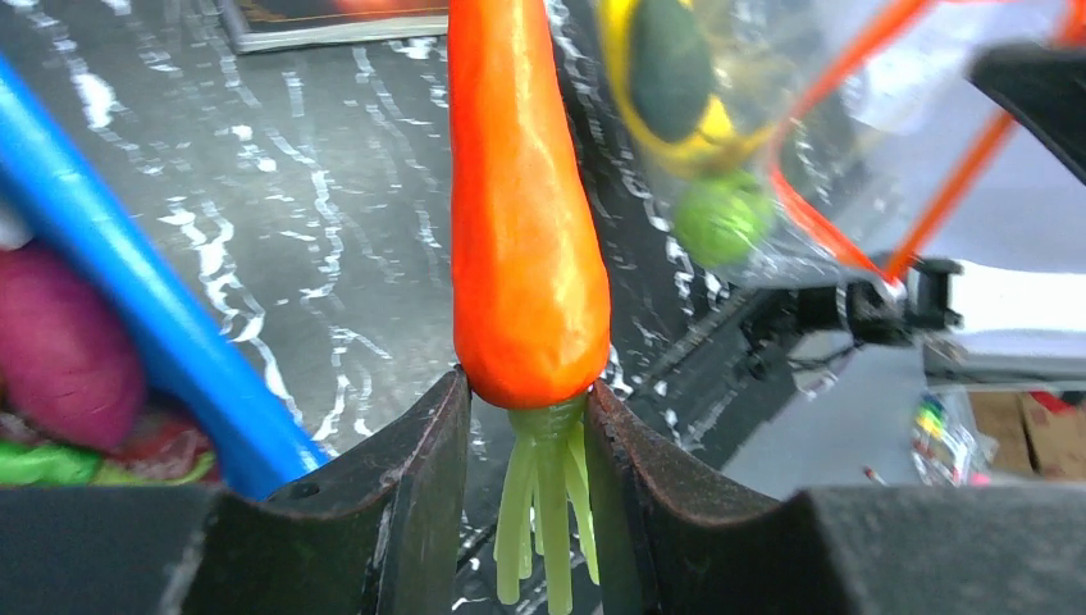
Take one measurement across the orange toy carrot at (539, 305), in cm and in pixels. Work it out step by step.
Physical span ≈ 3.8 cm
Edges: (453, 308), (609, 304)
Span in the image = √((609 − 453)² + (308 − 304)²) = 156 px
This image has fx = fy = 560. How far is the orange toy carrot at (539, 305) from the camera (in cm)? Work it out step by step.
Distance = focal length × physical span / span in the image = 560 × 3.8 / 156 = 13.6 cm
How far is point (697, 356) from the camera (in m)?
0.53
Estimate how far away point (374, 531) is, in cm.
6.2
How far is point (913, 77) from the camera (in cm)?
26.9
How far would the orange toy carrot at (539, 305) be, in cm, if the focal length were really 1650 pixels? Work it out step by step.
Distance = focal length × physical span / span in the image = 1650 × 3.8 / 156 = 40.2 cm
